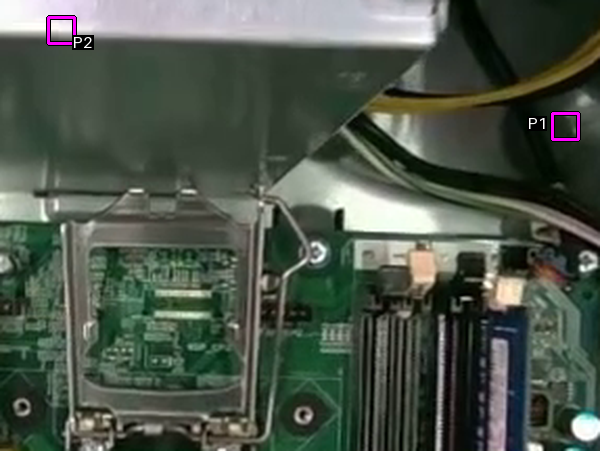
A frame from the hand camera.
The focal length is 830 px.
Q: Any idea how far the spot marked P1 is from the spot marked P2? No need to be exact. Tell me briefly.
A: About 0.19 m apart.
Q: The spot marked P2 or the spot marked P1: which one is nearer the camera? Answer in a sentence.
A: The spot marked P2 is closest.
